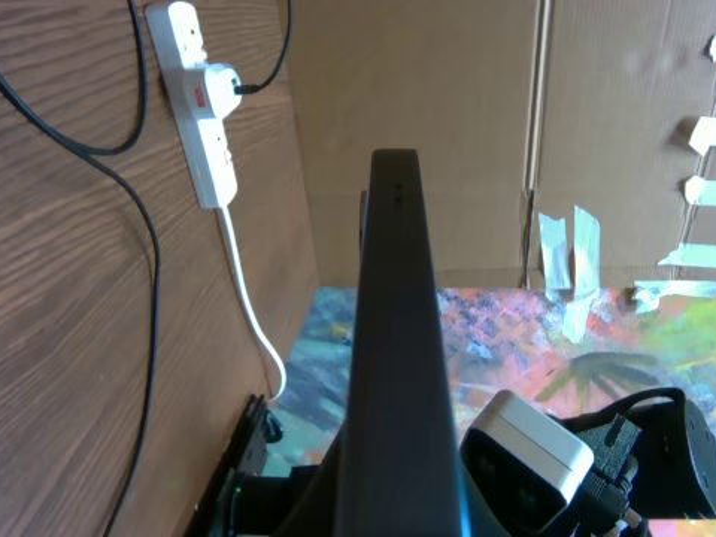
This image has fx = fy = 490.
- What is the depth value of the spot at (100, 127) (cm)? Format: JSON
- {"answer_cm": 41.1}
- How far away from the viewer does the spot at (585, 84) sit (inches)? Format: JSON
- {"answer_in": 31.7}
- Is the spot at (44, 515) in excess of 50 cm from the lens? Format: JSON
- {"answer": false}
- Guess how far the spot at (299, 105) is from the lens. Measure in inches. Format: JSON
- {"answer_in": 35.9}
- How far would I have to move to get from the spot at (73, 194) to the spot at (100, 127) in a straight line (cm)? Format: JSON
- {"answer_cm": 6.5}
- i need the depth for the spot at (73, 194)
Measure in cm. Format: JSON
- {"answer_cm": 38.4}
